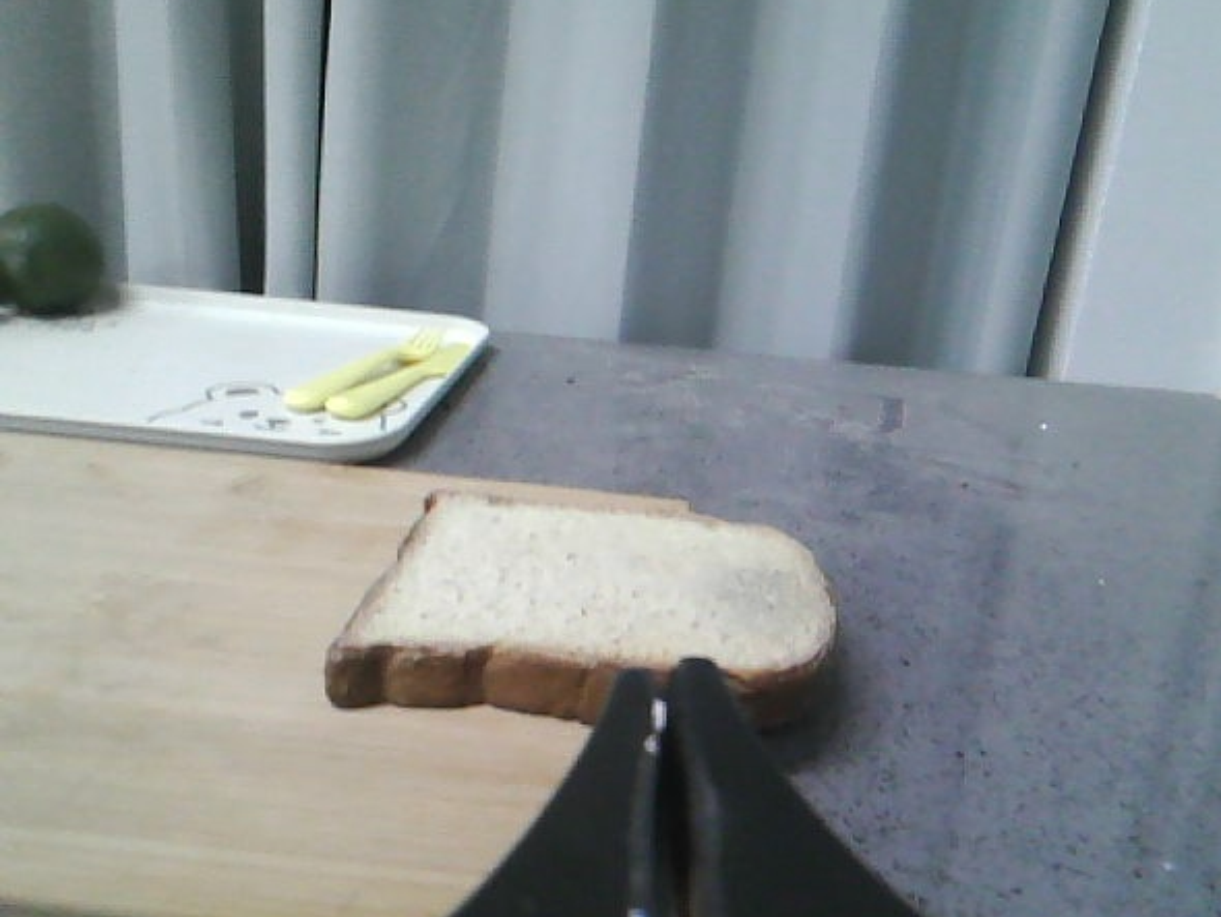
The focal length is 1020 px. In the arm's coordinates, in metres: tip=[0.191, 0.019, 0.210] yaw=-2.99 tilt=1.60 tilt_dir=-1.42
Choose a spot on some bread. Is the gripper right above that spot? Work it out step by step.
Bread: at (512, 605)
Going straight down, the gripper lands: below the image
Gap right in the image ≈ -0.043 m
Gap up in the image ≈ 0.168 m
Image right, in the arm's axes = (cos(yaw), sin(yaw)) = (cos(-2.99), sin(-2.99)) = (-0.989, -0.151)
Image up, in the arm's axes = (-sin(yaw), cos(yaw)) = (0.151, -0.989)
Move = gap right × image right + gap up × image up = -0.043 × (-0.989, -0.151) + 0.168 × (0.151, -0.989) = (0.068, -0.160) m
New position = tip + move = (0.191, 0.019) + (0.068, -0.160) = (0.259, -0.141) m
Distance to move = √(0.068² + (-0.160)²) = 0.174 m
Lined up (within 0.02 m)? 0.174 ≥ 0.02, so no
